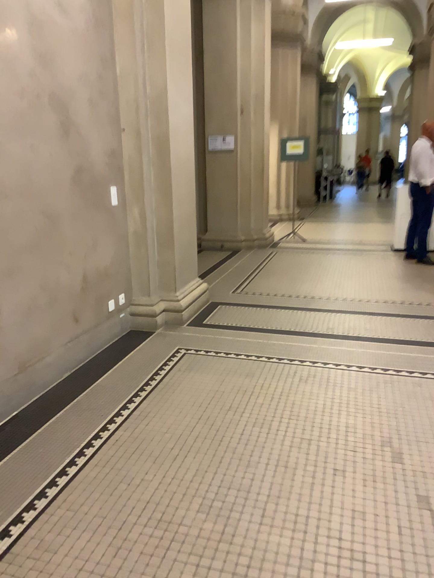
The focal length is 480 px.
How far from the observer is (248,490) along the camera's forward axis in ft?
6.92

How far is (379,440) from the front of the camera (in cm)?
246

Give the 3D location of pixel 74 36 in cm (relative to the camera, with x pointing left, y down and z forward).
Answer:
(94, -165, 322)

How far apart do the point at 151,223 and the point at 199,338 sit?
1.07 m

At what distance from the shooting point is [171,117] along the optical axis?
4.17 meters

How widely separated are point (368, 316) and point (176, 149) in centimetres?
229

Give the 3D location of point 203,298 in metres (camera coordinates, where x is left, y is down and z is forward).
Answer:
(0.13, 0.16, 4.89)

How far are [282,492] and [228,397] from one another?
0.91 m

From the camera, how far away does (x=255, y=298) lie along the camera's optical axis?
4.88 m

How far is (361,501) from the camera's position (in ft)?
6.66

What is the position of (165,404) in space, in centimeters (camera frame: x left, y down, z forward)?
(30, 73, 288)

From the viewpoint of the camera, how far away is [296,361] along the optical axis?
346cm

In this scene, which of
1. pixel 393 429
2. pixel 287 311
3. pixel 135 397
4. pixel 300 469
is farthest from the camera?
pixel 287 311

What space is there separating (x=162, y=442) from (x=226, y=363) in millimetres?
1061

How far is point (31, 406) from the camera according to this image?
9.50ft

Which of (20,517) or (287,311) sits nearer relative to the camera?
(20,517)

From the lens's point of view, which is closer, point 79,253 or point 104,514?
point 104,514

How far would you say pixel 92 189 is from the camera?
3.57 metres

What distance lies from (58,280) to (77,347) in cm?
56

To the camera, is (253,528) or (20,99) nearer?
(253,528)

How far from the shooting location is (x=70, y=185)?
10.7 feet

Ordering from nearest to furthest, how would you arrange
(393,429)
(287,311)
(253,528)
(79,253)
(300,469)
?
(253,528) < (300,469) < (393,429) < (79,253) < (287,311)

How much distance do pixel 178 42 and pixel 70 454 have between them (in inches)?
135
